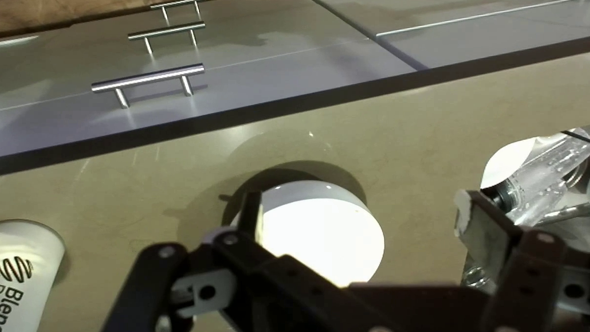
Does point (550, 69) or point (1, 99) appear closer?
point (550, 69)

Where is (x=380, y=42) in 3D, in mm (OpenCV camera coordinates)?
(120, -172, 505)

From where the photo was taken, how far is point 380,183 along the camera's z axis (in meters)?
0.416

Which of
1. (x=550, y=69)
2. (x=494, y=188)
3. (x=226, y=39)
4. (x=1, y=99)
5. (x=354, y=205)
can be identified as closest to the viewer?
(x=354, y=205)

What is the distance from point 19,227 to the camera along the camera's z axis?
336mm

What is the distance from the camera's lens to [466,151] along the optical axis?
0.418 meters

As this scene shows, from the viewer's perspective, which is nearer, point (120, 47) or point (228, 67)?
point (228, 67)

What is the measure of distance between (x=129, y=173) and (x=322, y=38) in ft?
1.162

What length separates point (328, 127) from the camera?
36.6 cm

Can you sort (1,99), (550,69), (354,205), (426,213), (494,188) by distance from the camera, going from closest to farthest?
(354,205)
(550,69)
(426,213)
(1,99)
(494,188)

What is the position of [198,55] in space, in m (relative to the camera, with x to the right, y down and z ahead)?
(-0.148, -0.169, 0.552)

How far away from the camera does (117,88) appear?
0.402 meters

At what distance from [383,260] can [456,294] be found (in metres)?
0.408

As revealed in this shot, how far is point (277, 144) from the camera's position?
1.193 feet

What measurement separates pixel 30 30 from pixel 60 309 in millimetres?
875

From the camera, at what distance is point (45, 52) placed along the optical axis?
686 mm

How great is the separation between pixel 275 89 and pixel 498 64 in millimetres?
242

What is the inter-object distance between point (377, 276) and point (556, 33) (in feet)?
1.272

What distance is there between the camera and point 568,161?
71.0 centimetres

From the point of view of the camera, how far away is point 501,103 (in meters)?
0.396

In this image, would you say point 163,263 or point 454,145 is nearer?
point 163,263

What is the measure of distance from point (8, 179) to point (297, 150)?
267 mm

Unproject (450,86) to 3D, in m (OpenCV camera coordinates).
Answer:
(0.160, -0.082, 0.372)
